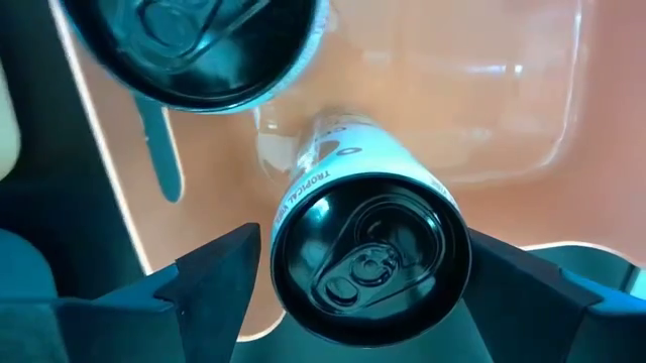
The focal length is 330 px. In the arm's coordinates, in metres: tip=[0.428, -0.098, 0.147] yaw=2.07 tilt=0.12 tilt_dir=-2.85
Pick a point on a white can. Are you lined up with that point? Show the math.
White can: pixel (368, 251)
Spot straight below the gripper: (356, 241)
Offset right in the image ≈ 0.001 m
Offset up in the image ≈ 0.008 m (measured in the arm's xy plane; from this camera angle, the point appears below the landing spot)
Image right, in the arm's axes = (cos(yaw), sin(yaw)) = (cos(2.07), sin(2.07)) = (-0.479, 0.878)
Image up, in the arm's axes = (-sin(yaw), cos(yaw)) = (-0.878, -0.479)
Move = offset right × image right + offset up × image up = 0.001 × (-0.479, 0.878) + 0.008 × (-0.878, -0.479) = (-0.008, -0.003) m
Goal = tip + move = (0.428, -0.098) + (-0.008, -0.003) = (0.420, -0.101) m
Distance to move = √((-0.008)² + (-0.003)²) = 0.009 m
Lined up (within 0.02 m)? 0.009 < 0.02, so yes
